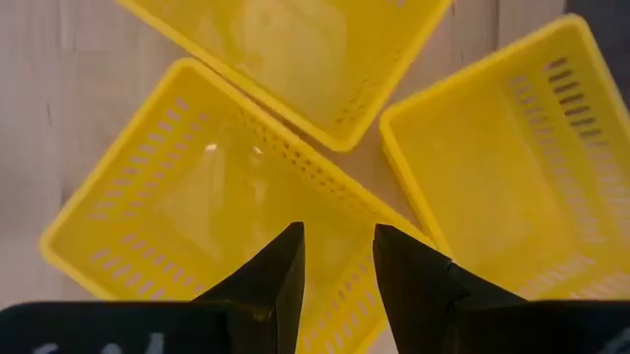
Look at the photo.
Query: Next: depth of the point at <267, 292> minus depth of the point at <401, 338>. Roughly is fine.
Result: -23 mm
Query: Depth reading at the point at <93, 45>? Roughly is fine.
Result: 193 mm
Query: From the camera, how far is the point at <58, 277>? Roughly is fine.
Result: 196 mm
